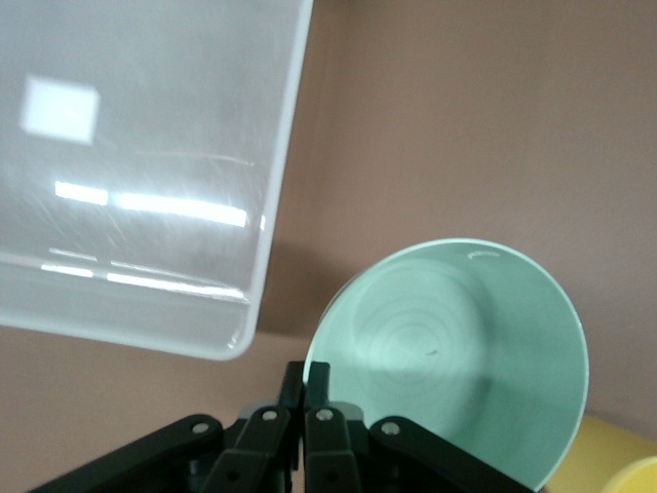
Could you check if the spot at pixel column 311, row 288 is closer to the camera than 490 millimetres?

yes

Give the pixel coordinates of the box.

column 273, row 206

Find the distance between the spot at pixel column 297, row 396 and the spot at pixel column 589, row 127. (Unit: millimeters)

289 millimetres

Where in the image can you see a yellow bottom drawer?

no yellow bottom drawer in view

